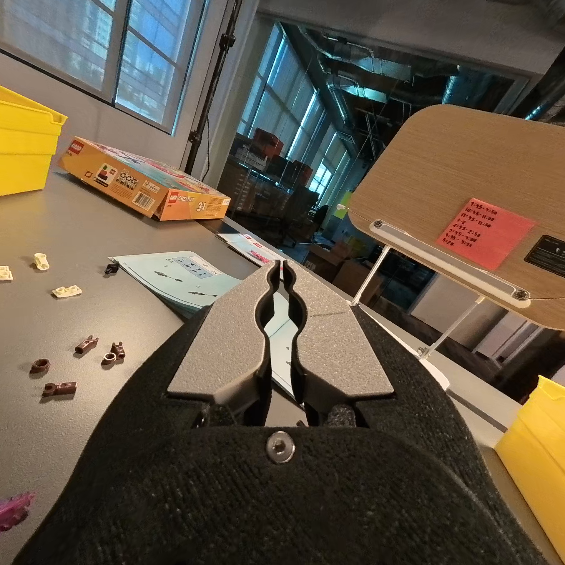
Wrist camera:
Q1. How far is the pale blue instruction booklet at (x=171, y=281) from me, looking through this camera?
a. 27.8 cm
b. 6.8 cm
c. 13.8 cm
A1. a

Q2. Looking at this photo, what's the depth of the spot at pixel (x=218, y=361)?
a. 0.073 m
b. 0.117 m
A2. a

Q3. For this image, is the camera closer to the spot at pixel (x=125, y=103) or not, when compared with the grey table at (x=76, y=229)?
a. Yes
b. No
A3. b

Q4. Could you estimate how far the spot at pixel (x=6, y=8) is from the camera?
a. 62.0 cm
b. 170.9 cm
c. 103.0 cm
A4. b

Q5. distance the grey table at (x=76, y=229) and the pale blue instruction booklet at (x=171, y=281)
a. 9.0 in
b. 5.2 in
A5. b

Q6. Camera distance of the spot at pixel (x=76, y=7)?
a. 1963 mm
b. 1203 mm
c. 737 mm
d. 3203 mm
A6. a

